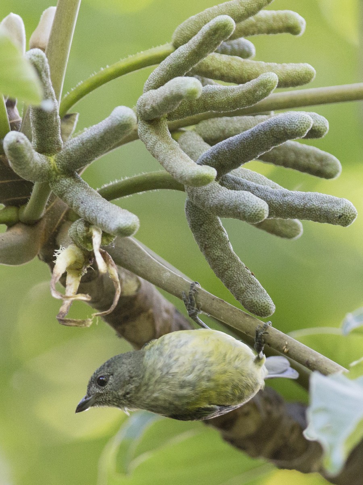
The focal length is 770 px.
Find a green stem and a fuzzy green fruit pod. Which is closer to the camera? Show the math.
Green stem: at (114, 73), depth ≈ 33.6 cm
Fuzzy green fruit pod: at (298, 203), depth ≈ 28.9 cm
Depths: 28.9 < 33.6
Answer: fuzzy green fruit pod
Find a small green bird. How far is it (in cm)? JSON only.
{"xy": [184, 376], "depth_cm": 38.1}
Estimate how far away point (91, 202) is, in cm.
28.6
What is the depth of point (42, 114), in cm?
28.3
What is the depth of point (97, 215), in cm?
27.9
